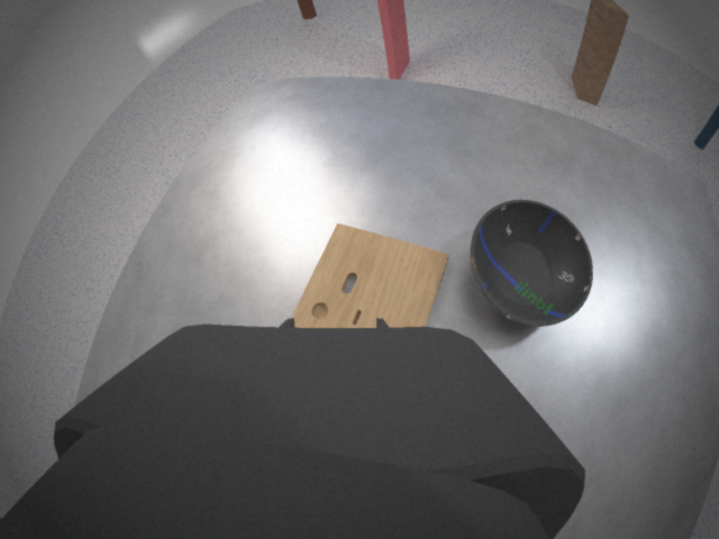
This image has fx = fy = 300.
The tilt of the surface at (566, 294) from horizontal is 48 deg.
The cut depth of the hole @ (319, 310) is 0.6 cm.
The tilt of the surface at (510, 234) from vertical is 50 deg.
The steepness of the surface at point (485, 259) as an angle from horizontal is 41 deg.
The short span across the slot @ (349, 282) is 1.1 cm.
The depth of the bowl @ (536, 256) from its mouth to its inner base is 3.7 cm.
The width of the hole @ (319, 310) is 1.7 cm.
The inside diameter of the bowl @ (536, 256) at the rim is 12.2 cm.
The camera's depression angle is 64 deg.
